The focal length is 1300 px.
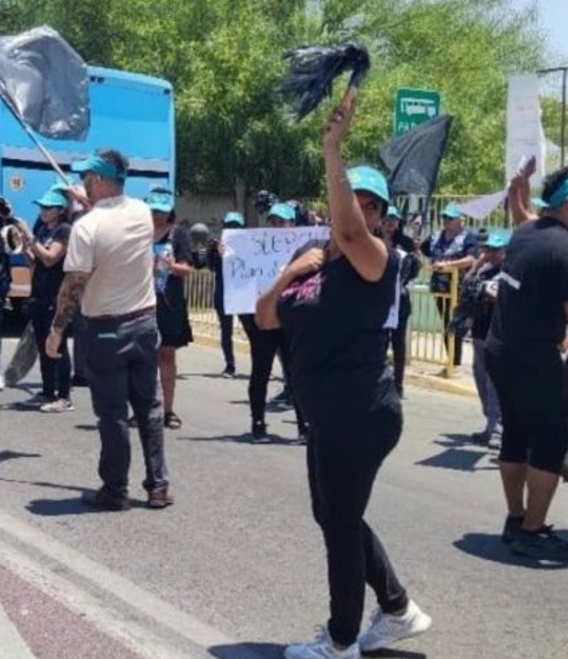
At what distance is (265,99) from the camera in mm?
23362

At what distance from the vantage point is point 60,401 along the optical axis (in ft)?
35.6

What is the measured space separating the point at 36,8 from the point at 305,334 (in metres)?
23.4

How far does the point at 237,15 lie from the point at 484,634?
2012 cm

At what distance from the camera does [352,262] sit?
4.34m

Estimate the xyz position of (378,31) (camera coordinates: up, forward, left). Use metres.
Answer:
(5.87, 25.62, -1.87)

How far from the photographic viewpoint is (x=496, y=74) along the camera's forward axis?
28087mm

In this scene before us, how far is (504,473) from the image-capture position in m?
6.58

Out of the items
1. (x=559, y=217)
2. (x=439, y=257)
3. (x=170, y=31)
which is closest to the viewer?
(x=559, y=217)

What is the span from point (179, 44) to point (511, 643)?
65.8 feet

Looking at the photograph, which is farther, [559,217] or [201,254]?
[201,254]

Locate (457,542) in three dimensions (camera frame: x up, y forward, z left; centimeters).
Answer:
(-111, 680, -91)

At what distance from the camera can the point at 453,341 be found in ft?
43.0

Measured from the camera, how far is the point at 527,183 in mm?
7072

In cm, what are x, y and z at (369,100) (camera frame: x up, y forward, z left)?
(410, 2333, -153)

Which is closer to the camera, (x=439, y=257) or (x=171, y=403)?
(x=171, y=403)

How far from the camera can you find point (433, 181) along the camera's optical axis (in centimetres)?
1245

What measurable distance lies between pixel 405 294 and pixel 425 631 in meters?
5.98

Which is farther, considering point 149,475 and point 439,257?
point 439,257

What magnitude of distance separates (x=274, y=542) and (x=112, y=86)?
1161 cm

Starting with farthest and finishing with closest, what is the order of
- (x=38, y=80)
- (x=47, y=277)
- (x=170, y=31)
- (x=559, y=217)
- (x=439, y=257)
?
(x=170, y=31) → (x=439, y=257) → (x=47, y=277) → (x=38, y=80) → (x=559, y=217)

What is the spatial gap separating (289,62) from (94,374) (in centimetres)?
293

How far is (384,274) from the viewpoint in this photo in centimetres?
444
